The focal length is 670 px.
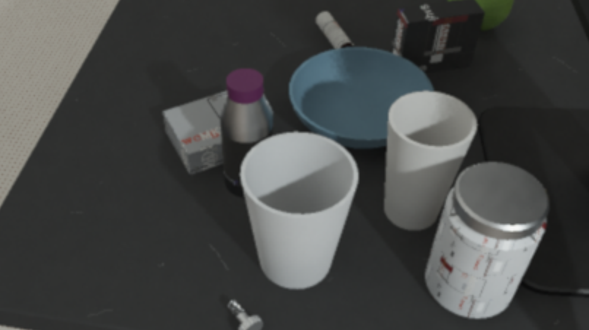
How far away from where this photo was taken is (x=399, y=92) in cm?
69.8

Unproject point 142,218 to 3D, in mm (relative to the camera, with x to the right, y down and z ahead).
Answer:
(-137, 48, 588)

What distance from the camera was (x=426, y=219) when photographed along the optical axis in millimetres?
578

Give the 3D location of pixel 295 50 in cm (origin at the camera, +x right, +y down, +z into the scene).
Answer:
(0.1, -13.1, 76.6)

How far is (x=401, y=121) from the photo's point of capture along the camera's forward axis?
0.557 meters

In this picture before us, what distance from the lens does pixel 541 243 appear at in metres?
0.570

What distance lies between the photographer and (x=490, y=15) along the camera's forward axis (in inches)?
29.78

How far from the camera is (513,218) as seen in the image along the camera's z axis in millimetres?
453

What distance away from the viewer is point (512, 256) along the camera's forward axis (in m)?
0.466

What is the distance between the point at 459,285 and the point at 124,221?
28.9 cm

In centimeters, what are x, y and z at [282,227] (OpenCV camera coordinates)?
(-0.9, 4.4, 46.9)

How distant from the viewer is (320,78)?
70.4 cm

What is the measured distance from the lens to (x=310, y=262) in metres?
0.510
